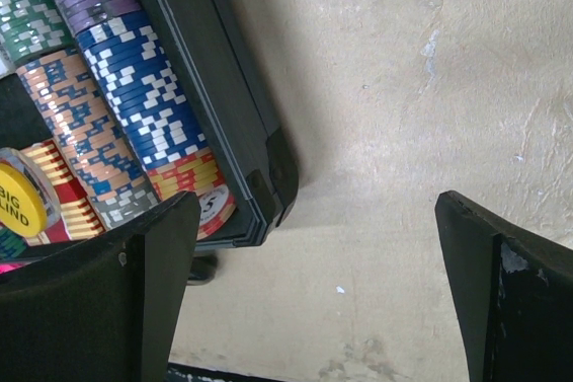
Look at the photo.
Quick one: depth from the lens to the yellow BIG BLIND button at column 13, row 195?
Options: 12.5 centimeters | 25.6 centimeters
25.6 centimeters
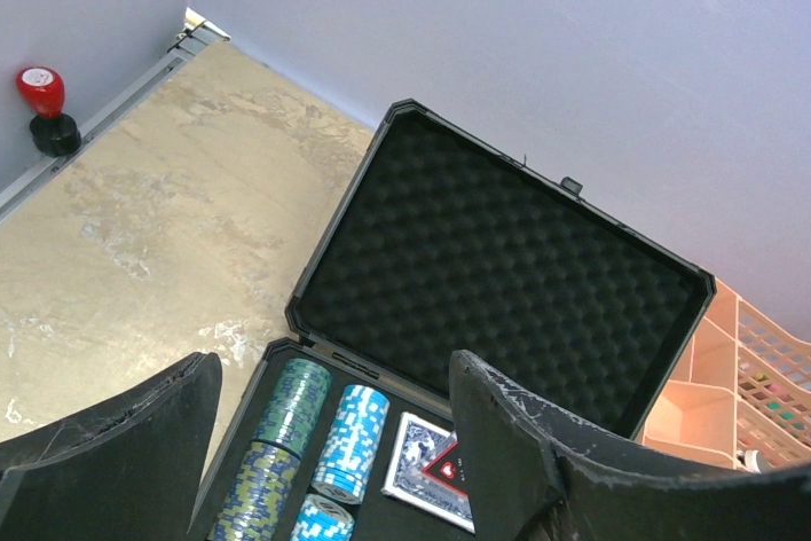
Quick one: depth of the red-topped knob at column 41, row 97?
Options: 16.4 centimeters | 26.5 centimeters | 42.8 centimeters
42.8 centimeters
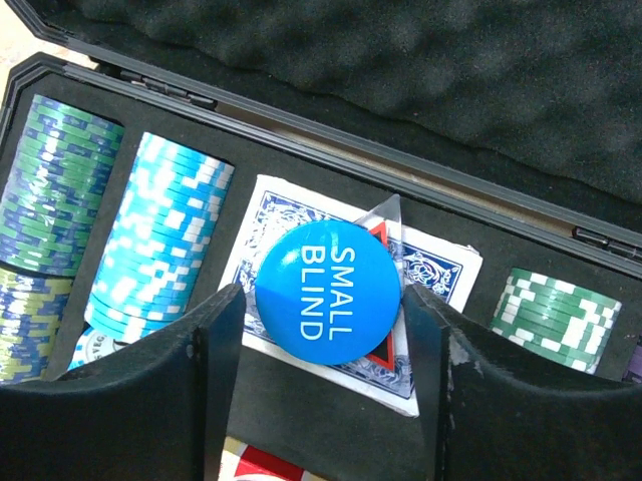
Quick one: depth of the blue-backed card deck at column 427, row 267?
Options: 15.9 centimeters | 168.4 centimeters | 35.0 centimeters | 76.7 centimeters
15.9 centimeters
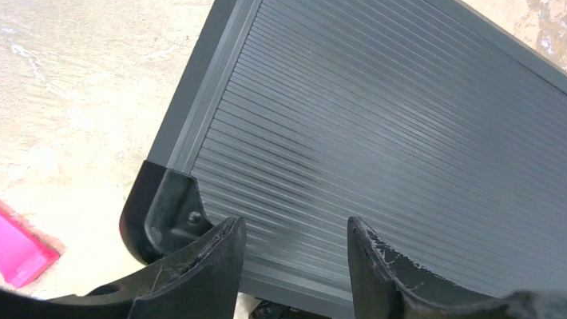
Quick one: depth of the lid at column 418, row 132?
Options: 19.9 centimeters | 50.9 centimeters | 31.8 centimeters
19.9 centimeters
